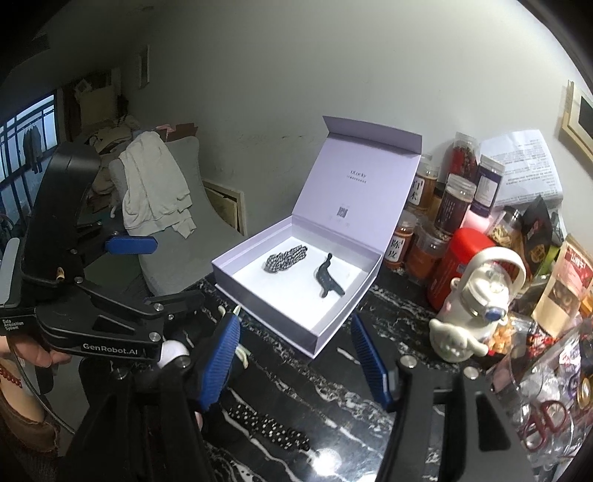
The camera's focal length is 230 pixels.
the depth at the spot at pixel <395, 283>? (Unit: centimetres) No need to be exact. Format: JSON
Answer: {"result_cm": 43}
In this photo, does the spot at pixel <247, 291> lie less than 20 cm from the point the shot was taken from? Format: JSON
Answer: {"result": false}
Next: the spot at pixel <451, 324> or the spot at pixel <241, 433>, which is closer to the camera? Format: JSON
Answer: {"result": "spot at pixel <241, 433>"}
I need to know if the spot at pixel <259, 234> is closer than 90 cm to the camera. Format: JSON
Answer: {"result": true}
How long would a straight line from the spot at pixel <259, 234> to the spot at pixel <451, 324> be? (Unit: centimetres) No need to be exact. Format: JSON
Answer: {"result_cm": 37}
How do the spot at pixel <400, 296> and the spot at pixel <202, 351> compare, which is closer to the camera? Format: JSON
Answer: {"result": "spot at pixel <202, 351>"}
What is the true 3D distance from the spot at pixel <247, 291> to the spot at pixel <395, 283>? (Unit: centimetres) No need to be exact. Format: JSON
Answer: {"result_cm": 29}
